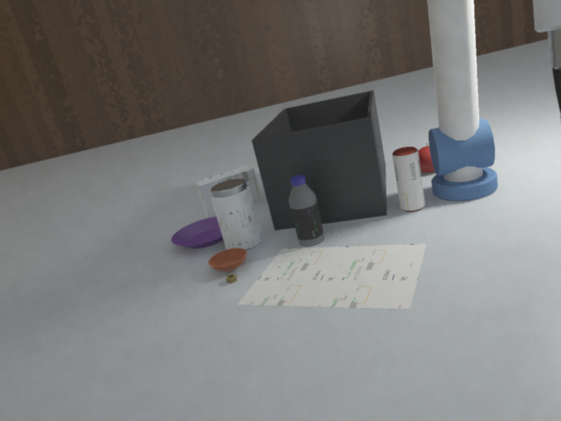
The distance between the lens and the can at 409,179 is 98.2 centimeters.
Judging by eye, the plate at 199,234 is 117.5 centimeters from the camera.
The bottle at 305,213 appears at a camera distance of 94.3 centimeters.
The depth at the spot at 7,297 is 109.6 centimeters.
The range from the camera to the spot at 253,182 is 127.6 centimeters.
From the viewpoint of this photo, the spot at 2,190 is 254.4 centimeters away.
